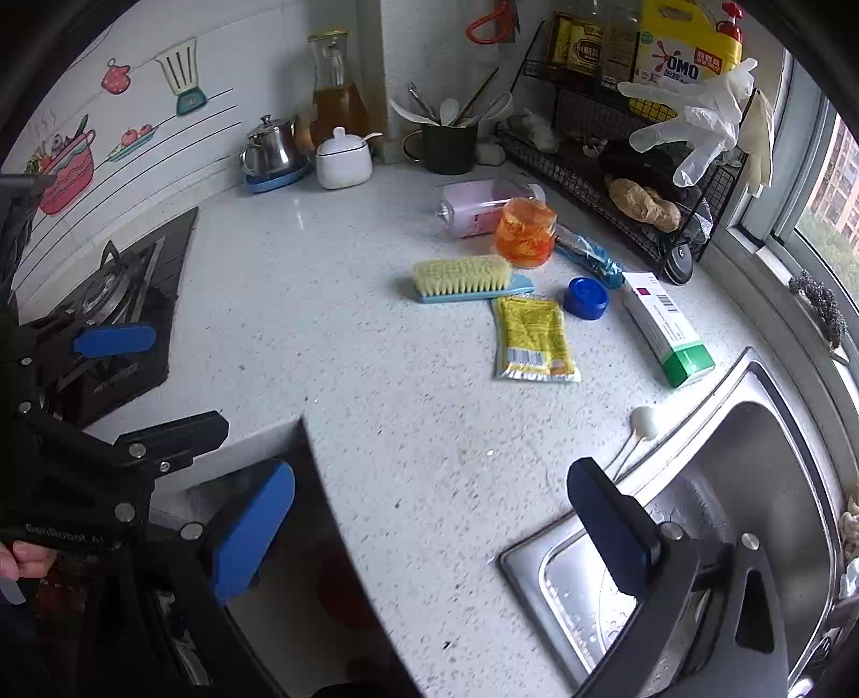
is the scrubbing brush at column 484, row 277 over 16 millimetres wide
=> yes
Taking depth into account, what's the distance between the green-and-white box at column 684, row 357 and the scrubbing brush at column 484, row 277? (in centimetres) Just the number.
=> 18.6
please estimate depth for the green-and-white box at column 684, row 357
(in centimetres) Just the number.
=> 21.6
